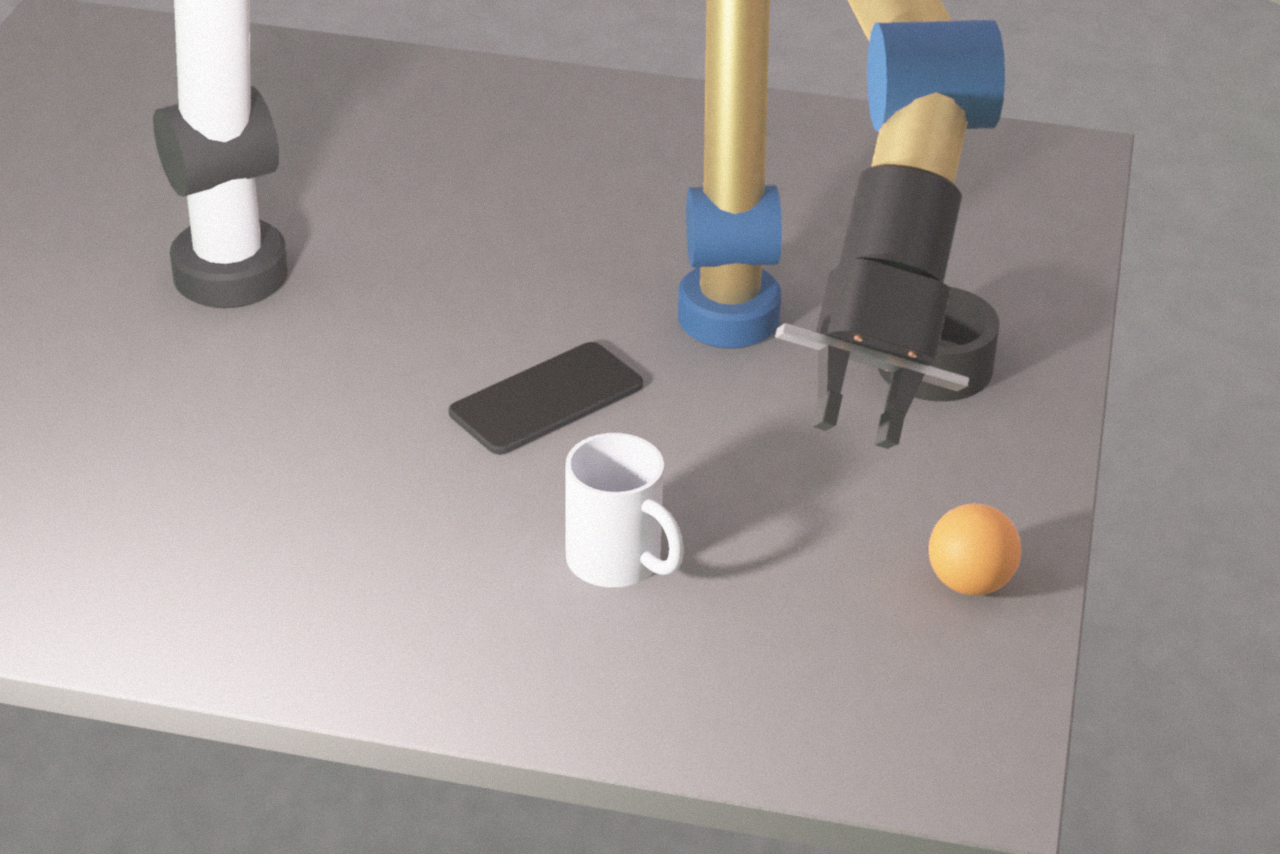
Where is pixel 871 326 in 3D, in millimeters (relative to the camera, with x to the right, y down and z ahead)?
(134, -58, 1373)

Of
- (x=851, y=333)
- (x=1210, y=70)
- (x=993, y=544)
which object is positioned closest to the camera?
(x=851, y=333)

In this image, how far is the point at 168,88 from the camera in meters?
2.29

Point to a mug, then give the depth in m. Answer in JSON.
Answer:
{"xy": [617, 512], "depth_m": 1.701}

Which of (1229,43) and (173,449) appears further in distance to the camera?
(1229,43)

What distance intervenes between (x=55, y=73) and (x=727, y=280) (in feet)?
2.51

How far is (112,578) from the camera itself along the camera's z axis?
1.74m

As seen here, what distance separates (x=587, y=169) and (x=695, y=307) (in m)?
0.28

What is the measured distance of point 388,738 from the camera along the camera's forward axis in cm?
162.3

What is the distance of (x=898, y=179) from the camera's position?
139.4 centimetres

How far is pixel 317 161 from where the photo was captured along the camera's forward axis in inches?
86.37

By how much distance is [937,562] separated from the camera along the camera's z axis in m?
1.72

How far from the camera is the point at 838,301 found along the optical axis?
54.46 inches

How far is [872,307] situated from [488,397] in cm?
59.3

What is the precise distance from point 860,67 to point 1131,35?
51.6 cm

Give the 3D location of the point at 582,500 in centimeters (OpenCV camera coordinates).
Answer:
(-4.1, 5.3, 170.5)

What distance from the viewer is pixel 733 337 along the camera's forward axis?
196.7 cm

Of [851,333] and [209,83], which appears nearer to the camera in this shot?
[851,333]

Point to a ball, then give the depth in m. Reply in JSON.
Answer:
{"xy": [975, 549], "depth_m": 1.702}
